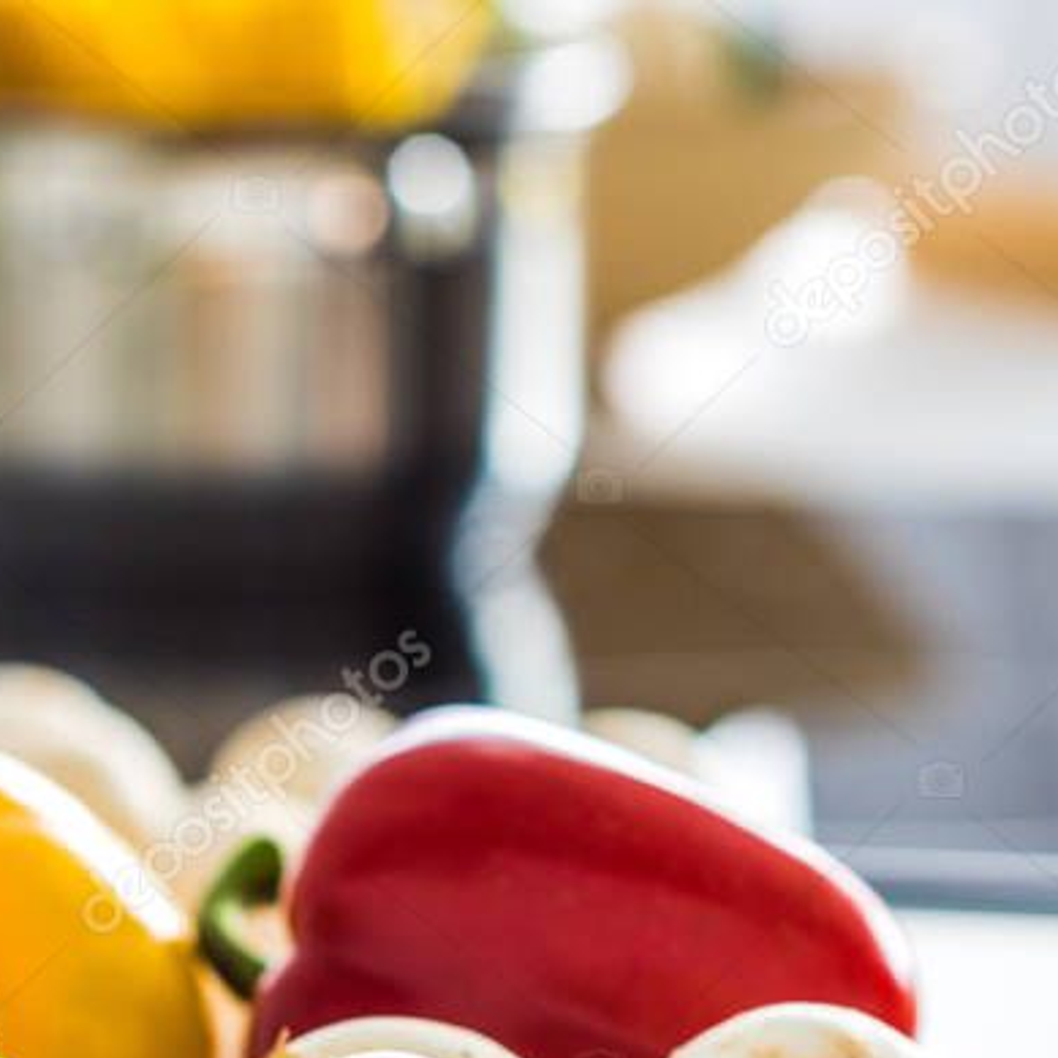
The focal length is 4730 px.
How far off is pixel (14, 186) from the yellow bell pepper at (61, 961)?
Around 1.6 feet

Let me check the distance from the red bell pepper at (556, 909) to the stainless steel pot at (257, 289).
Around 1.4 feet

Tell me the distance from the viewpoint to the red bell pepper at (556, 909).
Around 2.8 feet

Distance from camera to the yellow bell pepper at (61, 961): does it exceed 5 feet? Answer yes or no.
No

